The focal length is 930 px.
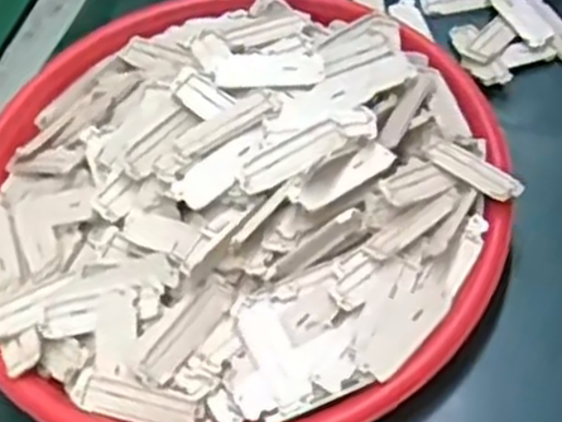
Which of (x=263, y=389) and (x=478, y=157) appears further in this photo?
(x=478, y=157)

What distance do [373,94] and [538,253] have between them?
12.8cm

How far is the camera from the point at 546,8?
0.573 meters

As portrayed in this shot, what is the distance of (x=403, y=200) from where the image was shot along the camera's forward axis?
48.0cm

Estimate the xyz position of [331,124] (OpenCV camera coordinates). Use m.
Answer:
(0.026, -0.045, 0.476)

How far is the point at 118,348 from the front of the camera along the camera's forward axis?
1.508ft

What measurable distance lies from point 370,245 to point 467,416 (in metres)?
0.096

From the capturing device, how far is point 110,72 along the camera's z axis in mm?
570

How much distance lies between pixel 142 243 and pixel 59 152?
0.302ft

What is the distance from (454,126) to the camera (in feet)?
1.657

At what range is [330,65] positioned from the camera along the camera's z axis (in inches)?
20.23

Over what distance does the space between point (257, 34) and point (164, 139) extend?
9.1 centimetres

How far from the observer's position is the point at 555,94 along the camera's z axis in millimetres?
551

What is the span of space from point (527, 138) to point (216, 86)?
0.186 m

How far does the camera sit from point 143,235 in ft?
1.542

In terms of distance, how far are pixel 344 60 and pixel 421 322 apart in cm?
15.7

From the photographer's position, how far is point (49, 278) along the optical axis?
19.11 inches

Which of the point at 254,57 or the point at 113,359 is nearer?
the point at 113,359

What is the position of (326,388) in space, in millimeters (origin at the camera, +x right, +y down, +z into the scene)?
(22, 84, 445)

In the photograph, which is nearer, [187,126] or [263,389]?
[263,389]

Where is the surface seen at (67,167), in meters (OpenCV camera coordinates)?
(-0.113, -0.024, 0.511)
